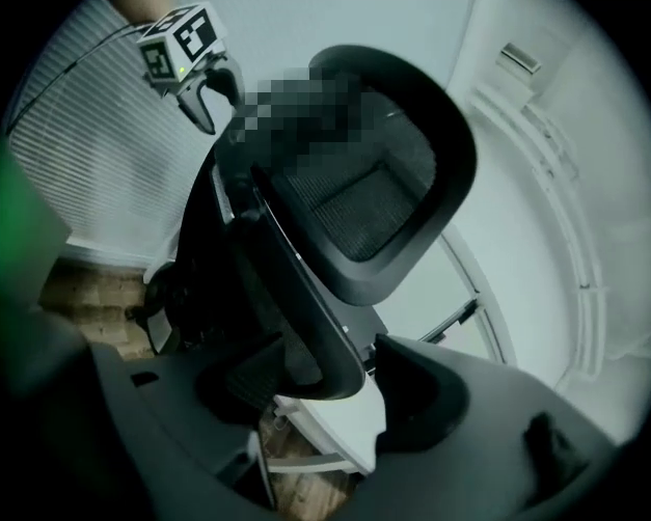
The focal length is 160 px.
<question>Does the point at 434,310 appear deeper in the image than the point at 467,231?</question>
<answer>Yes</answer>
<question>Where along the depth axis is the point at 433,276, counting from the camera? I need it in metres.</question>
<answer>1.031 metres</answer>
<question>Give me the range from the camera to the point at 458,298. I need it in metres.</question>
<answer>0.978 metres</answer>
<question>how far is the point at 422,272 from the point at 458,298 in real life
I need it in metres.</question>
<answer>0.377 metres</answer>
